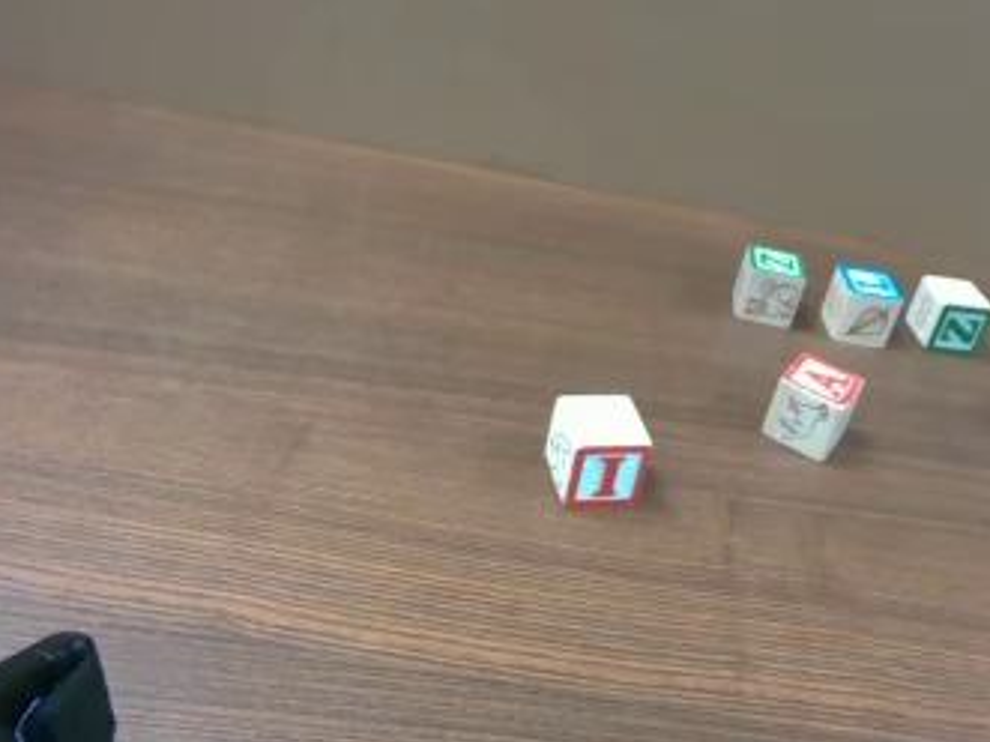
The span of the red-numbered cube @ (596, 438) from edge to edge is 4.0 cm.
The red-numbered cube @ (596, 438) lies at roughly 35.1 cm from the camera.
The estimated width of the cream cube @ (815, 399) is 3.2 cm.
